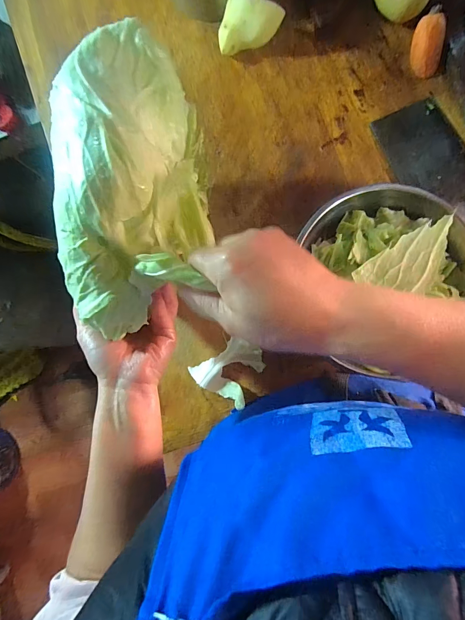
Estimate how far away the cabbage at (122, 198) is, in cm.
25.6
